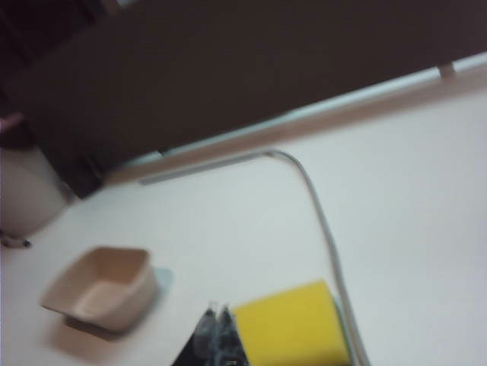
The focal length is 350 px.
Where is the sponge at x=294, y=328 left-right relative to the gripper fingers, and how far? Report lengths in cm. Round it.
right: 4

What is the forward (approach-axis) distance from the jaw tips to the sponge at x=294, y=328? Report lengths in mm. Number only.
120

